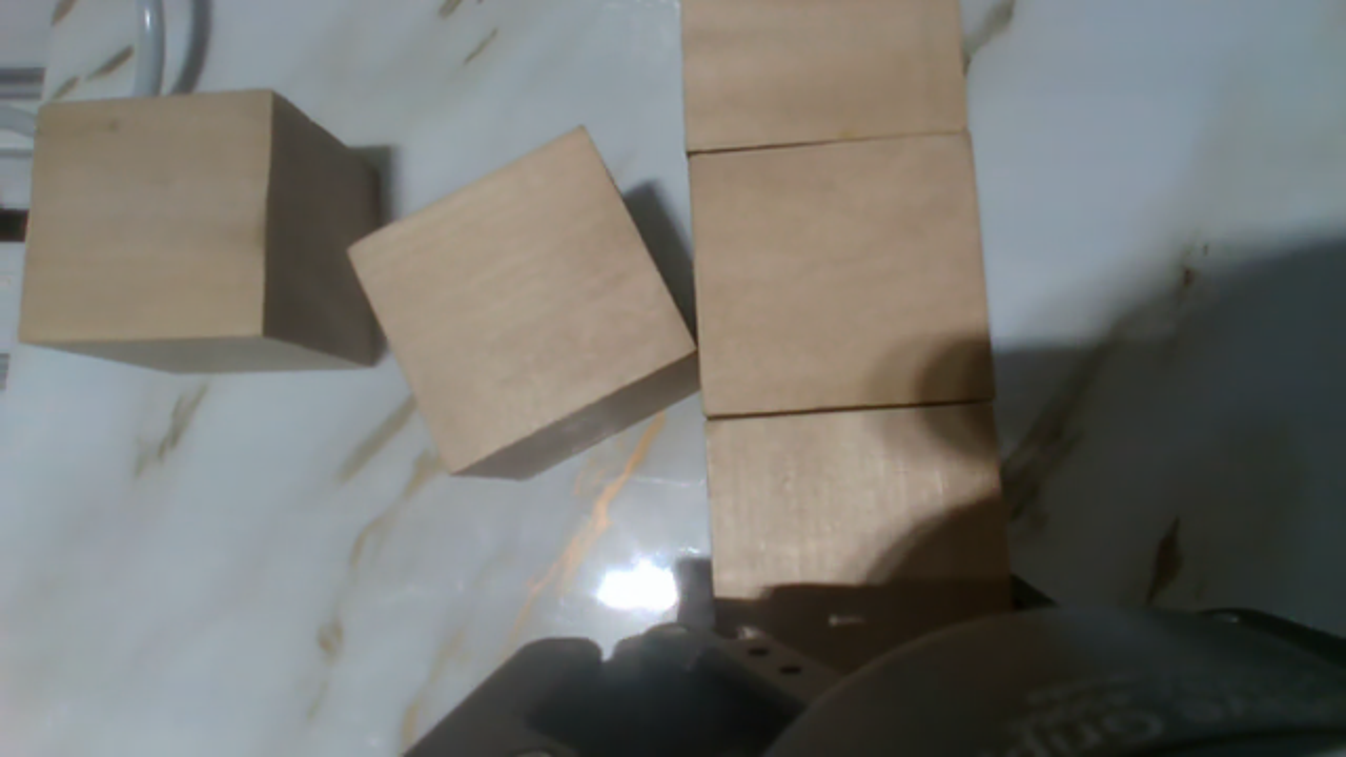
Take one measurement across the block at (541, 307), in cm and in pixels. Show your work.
Actual span ≈ 5.9 cm
Endpoints: (407, 376), (647, 254)
Span in the image = sqrt((647 - 407)^2 + (376 - 254)^2) = 269 px
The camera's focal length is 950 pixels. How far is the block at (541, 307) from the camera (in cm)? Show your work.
Distance = focal length * actual span / span in the image = 950 * 5.9 / 269 = 20.8 cm
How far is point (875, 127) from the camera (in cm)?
20.5
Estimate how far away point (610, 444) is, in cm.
26.0
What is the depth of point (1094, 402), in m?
0.248
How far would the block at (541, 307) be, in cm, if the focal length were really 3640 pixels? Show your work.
Distance = focal length * actual span / span in the image = 3640 * 5.9 / 269 = 79.8 cm
